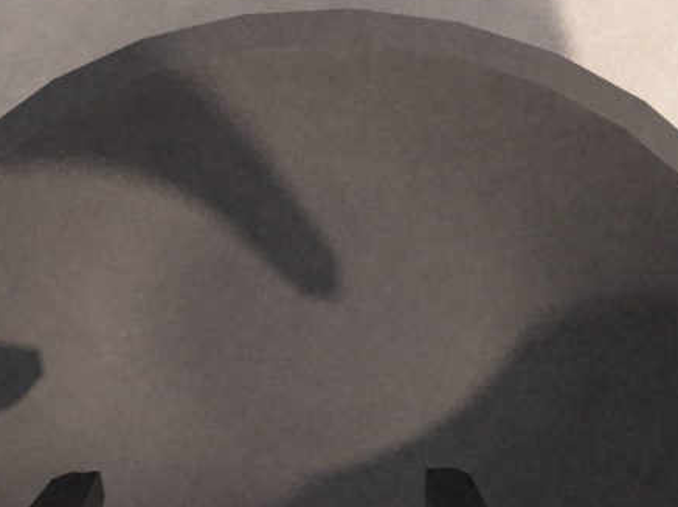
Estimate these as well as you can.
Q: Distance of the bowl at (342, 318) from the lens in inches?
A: 4.2 inches
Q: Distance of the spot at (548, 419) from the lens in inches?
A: 4.4 inches
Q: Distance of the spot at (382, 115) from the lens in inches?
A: 3.3 inches
